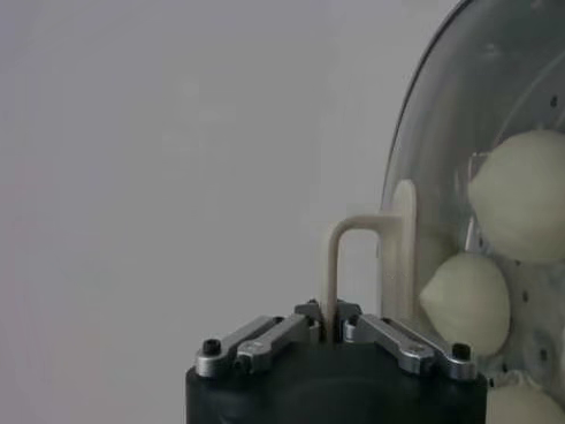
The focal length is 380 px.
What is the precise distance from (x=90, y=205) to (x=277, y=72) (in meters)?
0.300

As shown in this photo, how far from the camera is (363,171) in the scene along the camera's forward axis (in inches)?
19.36

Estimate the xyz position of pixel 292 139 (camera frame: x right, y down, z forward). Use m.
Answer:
(0.015, -0.094, 0.498)

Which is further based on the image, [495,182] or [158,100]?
[158,100]

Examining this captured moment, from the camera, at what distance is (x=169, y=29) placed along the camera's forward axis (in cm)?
51.5

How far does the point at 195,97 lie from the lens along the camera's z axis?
508 millimetres

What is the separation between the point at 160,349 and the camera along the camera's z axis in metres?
0.492

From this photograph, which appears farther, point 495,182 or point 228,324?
point 228,324

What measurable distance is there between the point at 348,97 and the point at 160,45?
0.258 m

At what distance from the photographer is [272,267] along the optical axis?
1.609 feet

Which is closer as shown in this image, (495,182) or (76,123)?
(495,182)

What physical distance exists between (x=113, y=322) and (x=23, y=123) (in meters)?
0.283

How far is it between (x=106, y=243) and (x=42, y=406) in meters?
0.216

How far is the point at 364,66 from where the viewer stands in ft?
1.627

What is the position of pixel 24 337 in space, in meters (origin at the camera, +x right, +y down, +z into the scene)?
(-0.326, 0.158, 0.502)

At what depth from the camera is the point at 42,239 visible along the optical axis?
0.509 meters

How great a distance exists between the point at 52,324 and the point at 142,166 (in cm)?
23.0

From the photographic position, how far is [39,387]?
19.55 inches

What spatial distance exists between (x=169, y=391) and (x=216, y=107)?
36.7 centimetres

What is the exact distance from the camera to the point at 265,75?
1.652ft

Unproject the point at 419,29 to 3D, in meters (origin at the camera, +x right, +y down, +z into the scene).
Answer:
(0.184, -0.245, 0.493)
